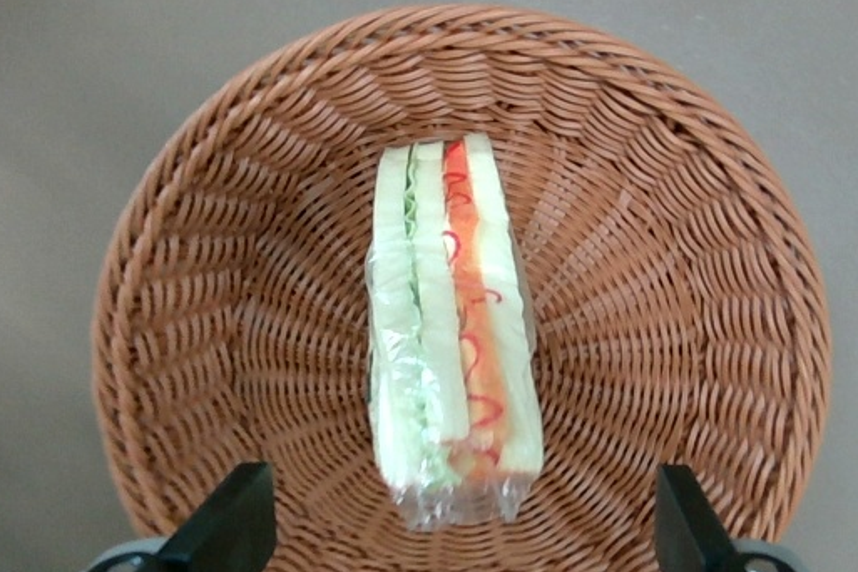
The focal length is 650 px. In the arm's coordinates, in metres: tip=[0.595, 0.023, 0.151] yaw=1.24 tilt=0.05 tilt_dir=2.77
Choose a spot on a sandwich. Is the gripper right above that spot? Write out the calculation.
Sandwich: pixel (447, 331)
Spot straight below the gripper: (474, 442)
Gap right in the image ~ -0.010 m
Gap up in the image ~ 0.026 m
Image right, in the arm's axes = (cos(yaw), sin(yaw)) = (cos(1.24), sin(1.24)) = (0.325, 0.946)
Image up, in the arm's axes = (-sin(yaw), cos(yaw)) = (-0.946, 0.325)
Move = gap right * image right + gap up * image up = -0.010 * (0.325, 0.946) + 0.026 * (-0.946, 0.325) = (-0.028, -0.001) m
Target = tip + move = (0.595, 0.023) + (-0.028, -0.001) = (0.567, 0.022) m
Distance to move = sqrt((-0.028)**2 + (-0.001)**2) = 0.028 m
Lined up (within 0.02 m)? 0.028 >= 0.02, so no
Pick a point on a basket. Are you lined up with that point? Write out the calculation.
Basket: pixel (696, 343)
Spot straight below the gripper: (474, 442)
Gap right in the image ~ 0.096 m
Gap up in the image ~ 0.000 m
Image right, in the arm's axes = (cos(yaw), sin(yaw)) = (cos(1.24), sin(1.24)) = (0.325, 0.946)
Image up, in the arm's axes = (-sin(yaw), cos(yaw)) = (-0.946, 0.325)
Move = gap right * image right + gap up * image up = 0.096 * (0.325, 0.946) + 0.000 * (-0.946, 0.325) = (0.031, 0.091) m
Target = tip + move = (0.595, 0.023) + (0.031, 0.091) = (0.626, 0.114) m
Distance to move = sqrt(0.031**2 + 0.091**2) = 0.096 m
Lined up (within 0.02 m)? 0.096 >= 0.02, so no
